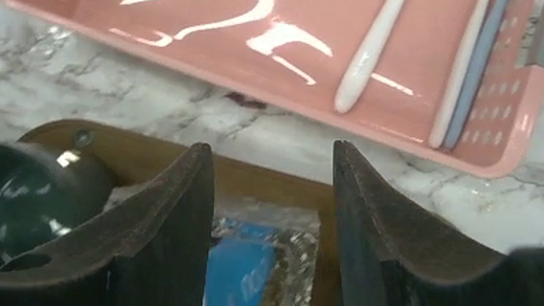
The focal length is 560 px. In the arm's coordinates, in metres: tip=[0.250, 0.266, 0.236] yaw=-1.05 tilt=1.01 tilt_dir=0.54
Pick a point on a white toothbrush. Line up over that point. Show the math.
White toothbrush: at (367, 55)
Spot straight below the gripper: (298, 161)
Error right in the picture ≈ 0.046 m
Error up in the picture ≈ 0.066 m
Picture right, in the arm's axes = (cos(yaw), sin(yaw)) = (cos(-1.05), sin(-1.05)) = (0.498, -0.867)
Picture up, in the arm's axes = (-sin(yaw), cos(yaw)) = (0.867, 0.498)
Move = error right × picture right + error up × picture up = 0.046 × (0.498, -0.867) + 0.066 × (0.867, 0.498) = (0.080, -0.007) m
New position = tip + move = (0.250, 0.266) + (0.080, -0.007) = (0.330, 0.259) m
Distance to move = √(0.080² + (-0.007)²) = 0.080 m
Lined up before the move (within 0.02 m)? 0.080 ≥ 0.02, so no
